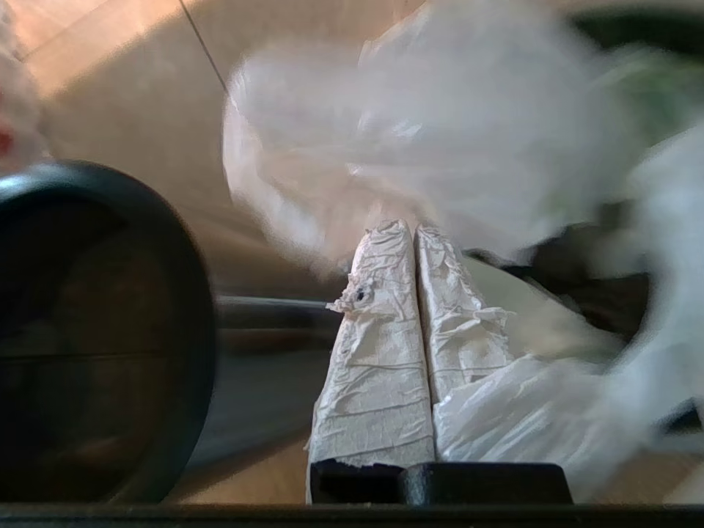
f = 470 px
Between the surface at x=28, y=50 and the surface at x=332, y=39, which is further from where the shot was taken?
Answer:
the surface at x=28, y=50
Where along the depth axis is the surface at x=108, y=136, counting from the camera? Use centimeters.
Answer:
66.8 cm
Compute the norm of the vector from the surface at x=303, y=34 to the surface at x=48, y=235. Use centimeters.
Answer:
44.2 cm
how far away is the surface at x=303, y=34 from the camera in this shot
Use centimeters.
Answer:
62.3 cm
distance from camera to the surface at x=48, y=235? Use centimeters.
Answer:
31.0 cm
